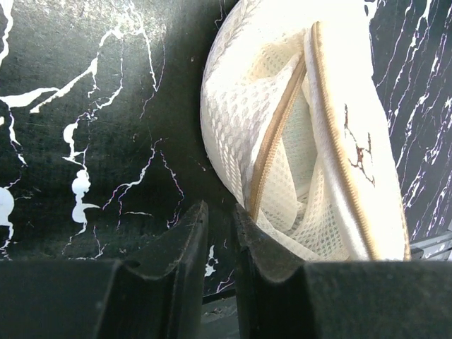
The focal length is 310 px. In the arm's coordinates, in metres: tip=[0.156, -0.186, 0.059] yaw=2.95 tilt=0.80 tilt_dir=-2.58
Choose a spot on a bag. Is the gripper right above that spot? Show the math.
Bag: at (295, 125)
Spot straight below the gripper: (173, 180)
Offset right in the image ≈ 0.048 m
Offset up in the image ≈ 0.036 m
Image right, in the arm's axes = (cos(yaw), sin(yaw)) = (cos(2.95), sin(2.95)) = (-0.982, 0.190)
Image up, in the arm's axes = (-sin(yaw), cos(yaw)) = (-0.190, -0.982)
Move = offset right × image right + offset up × image up = 0.048 × (-0.982, 0.190) + 0.036 × (-0.190, -0.982) = (-0.054, -0.026) m
Target = tip + move = (0.156, -0.186) + (-0.054, -0.026) = (0.102, -0.212) m
Distance to move = √((-0.054)² + (-0.026)²) = 0.060 m
Lined up (within 0.02 m)? 0.060 ≥ 0.02, so no
